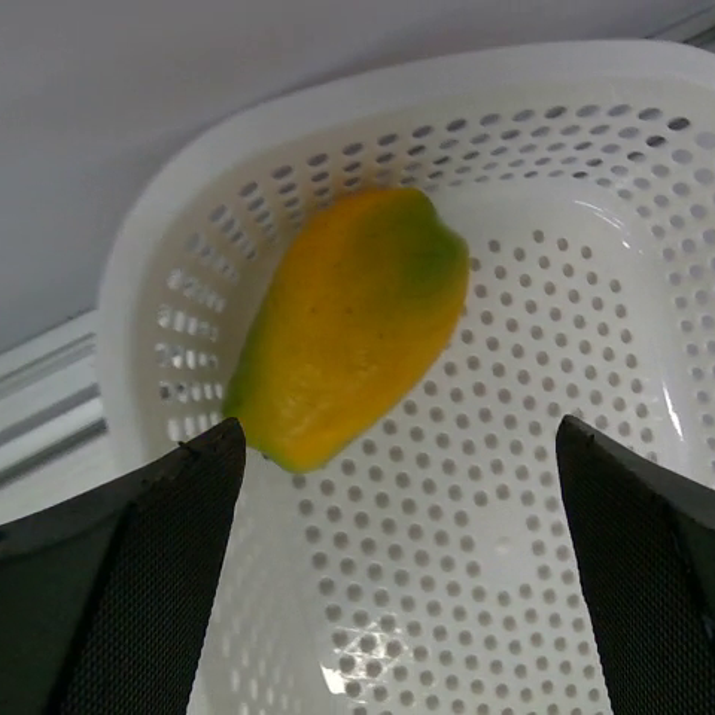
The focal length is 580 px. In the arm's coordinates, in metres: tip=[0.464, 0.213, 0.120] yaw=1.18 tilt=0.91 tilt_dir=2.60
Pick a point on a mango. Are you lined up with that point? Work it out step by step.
Mango: at (362, 304)
Going straight down, the gripper lands at: (373, 417)
Gap right in the image ≈ -0.004 m
Gap up in the image ≈ 0.037 m
Image right, in the arm's axes = (cos(yaw), sin(yaw)) = (cos(1.18), sin(1.18)) = (0.381, 0.925)
Image up, in the arm's axes = (-sin(yaw), cos(yaw)) = (-0.925, 0.381)
Move = gap right × image right + gap up × image up = -0.004 × (0.381, 0.925) + 0.037 × (-0.925, 0.381) = (-0.036, 0.010) m
New position = tip + move = (0.464, 0.213) + (-0.036, 0.010) = (0.428, 0.223) m
Distance to move = √((-0.036)² + 0.010²) = 0.037 m
Lined up (within 0.02 m)? 0.037 ≥ 0.02, so no
